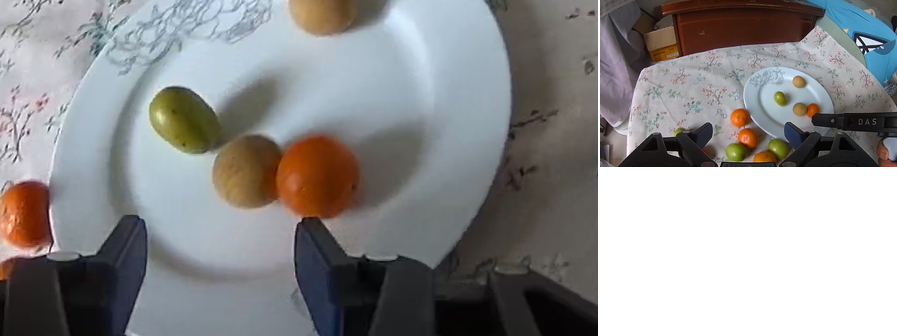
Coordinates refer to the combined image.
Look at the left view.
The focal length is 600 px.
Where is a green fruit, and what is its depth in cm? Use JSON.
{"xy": [184, 119], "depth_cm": 24.5}
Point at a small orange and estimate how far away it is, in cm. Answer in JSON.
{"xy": [316, 177], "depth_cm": 19.3}
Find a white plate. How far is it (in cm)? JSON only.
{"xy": [448, 49], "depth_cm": 21.7}
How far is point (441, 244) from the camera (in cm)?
17.3
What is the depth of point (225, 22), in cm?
29.5
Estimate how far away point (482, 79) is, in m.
0.20
